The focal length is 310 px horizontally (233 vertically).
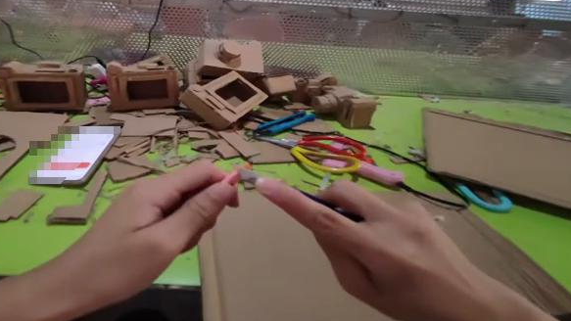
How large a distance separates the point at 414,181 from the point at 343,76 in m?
0.603

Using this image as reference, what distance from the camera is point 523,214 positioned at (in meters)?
0.549

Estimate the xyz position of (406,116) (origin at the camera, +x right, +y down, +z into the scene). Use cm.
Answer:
(27.9, -14.8, 81.2)

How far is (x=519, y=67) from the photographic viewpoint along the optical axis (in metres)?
1.382

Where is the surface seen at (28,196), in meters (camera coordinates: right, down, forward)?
(-0.320, 0.065, 0.360)

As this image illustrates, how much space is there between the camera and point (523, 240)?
52.0cm

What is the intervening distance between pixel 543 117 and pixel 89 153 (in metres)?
1.065

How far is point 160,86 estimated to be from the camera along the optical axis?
1.862ft

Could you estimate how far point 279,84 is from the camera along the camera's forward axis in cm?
67.1

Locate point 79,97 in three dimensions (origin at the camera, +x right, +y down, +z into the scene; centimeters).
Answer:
(-38.7, -14.9, 51.0)

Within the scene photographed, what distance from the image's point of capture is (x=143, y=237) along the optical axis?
156 mm

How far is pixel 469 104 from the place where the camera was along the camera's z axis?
970 mm

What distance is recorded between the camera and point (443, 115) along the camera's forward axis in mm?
849

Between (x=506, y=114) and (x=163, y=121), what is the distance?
0.865 meters

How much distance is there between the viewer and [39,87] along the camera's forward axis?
2.499 ft
